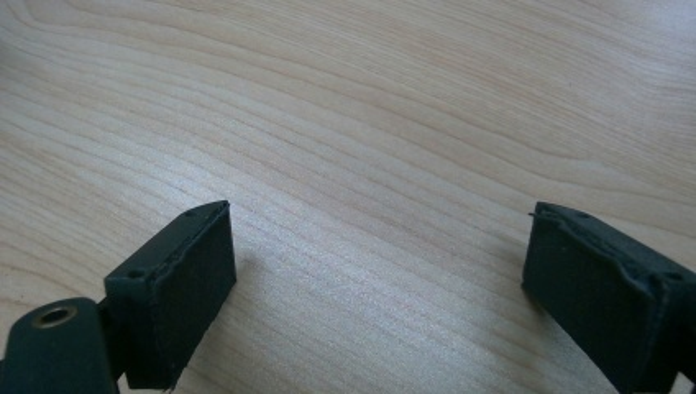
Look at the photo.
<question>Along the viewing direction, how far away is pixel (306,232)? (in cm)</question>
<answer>around 10.7 centimeters</answer>
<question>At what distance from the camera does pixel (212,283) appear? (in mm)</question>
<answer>around 76 millimeters</answer>
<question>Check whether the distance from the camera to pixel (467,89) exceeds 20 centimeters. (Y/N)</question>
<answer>N</answer>
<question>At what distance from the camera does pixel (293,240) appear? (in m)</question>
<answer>around 0.106 meters</answer>
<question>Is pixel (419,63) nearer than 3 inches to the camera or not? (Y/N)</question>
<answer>N</answer>
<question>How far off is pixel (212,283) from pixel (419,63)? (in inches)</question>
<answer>around 4.4 inches</answer>
